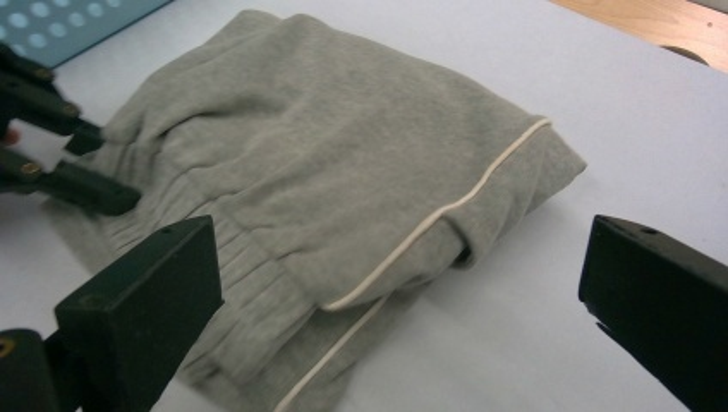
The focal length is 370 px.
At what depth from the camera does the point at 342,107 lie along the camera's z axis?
20.4cm

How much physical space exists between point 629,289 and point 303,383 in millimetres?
121

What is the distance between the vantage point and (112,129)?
18.1cm

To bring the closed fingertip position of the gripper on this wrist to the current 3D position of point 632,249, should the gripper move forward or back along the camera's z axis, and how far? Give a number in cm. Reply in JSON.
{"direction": "back", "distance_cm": 3.5}

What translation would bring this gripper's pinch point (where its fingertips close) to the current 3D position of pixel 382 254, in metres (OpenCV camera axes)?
(-0.001, 0.010, 0.032)

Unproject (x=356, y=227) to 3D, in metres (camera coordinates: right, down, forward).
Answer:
(-0.003, 0.009, 0.156)

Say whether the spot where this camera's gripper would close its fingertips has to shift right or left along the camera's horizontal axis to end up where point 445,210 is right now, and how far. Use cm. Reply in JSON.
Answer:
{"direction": "right", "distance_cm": 2.4}

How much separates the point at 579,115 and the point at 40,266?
0.322 m

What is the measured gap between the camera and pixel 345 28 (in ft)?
0.932

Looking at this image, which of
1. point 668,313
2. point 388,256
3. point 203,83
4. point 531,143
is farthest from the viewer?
point 203,83

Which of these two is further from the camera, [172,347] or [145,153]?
[145,153]

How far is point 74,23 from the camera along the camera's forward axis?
27.0 centimetres

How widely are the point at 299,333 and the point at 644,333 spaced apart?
0.395 feet

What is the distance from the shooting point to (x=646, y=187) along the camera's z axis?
20.2 cm

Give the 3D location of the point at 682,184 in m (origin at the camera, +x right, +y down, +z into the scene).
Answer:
(0.174, -0.012, 0.201)

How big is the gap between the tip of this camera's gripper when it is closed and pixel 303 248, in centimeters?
5.2

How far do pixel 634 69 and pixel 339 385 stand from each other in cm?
26.5

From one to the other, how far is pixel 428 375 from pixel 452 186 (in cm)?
8.4

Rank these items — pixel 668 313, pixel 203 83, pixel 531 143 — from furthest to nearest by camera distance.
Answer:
pixel 203 83
pixel 531 143
pixel 668 313

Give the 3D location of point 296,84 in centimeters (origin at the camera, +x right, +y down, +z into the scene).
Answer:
(-3.9, -7.1, 21.8)

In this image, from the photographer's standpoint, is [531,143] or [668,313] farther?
[531,143]

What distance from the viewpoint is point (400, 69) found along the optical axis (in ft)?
0.712

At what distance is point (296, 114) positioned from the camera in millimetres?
207

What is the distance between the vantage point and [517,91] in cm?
24.1

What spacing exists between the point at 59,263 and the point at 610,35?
375mm

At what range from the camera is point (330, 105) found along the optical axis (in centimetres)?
20.6
